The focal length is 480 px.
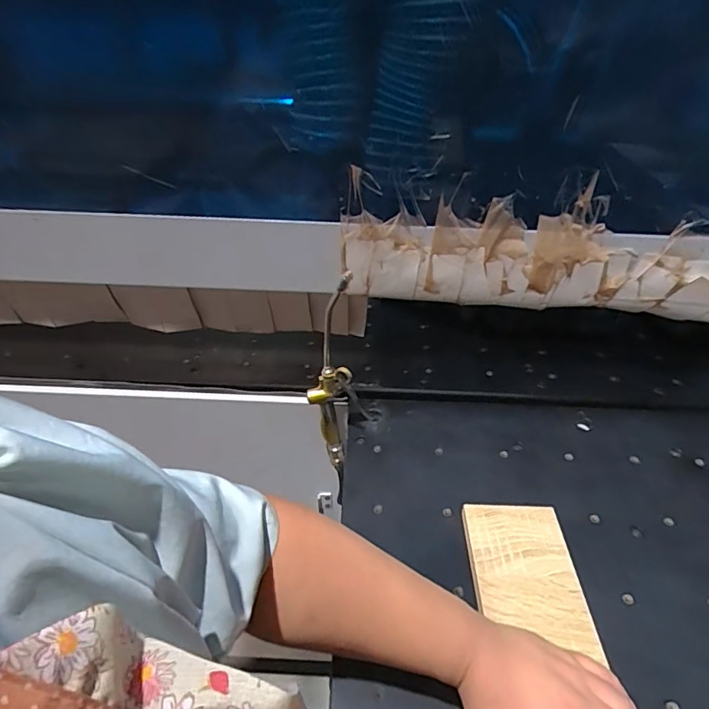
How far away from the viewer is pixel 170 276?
525 mm

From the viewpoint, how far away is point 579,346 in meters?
0.714

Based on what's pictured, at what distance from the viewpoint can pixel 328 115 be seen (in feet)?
2.285

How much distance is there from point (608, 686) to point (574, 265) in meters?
0.357

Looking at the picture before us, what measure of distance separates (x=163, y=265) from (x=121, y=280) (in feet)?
0.175

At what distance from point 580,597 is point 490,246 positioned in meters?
0.329

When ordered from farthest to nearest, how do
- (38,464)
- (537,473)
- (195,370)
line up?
1. (195,370)
2. (537,473)
3. (38,464)

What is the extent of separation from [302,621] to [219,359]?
16.87 inches

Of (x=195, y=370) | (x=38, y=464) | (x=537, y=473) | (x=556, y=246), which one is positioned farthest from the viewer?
(x=195, y=370)

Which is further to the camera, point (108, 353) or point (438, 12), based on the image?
point (108, 353)

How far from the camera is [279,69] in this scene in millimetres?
840

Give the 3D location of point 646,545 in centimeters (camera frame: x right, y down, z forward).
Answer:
(28.6, 18.7, 47.5)

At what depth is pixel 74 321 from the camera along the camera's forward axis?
637 mm

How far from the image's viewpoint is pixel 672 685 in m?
0.378

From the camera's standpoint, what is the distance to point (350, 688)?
0.372 meters

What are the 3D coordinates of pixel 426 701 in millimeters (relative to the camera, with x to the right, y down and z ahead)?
(55, 262, 367)

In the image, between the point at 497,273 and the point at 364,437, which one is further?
the point at 364,437

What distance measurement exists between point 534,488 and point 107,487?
1.442ft

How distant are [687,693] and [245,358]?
1.892 feet

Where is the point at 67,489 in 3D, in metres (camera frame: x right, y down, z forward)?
(-0.122, 0.057, 0.206)

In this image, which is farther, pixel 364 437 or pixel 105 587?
pixel 364 437

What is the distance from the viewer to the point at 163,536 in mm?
237

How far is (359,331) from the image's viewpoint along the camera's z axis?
64.8 centimetres
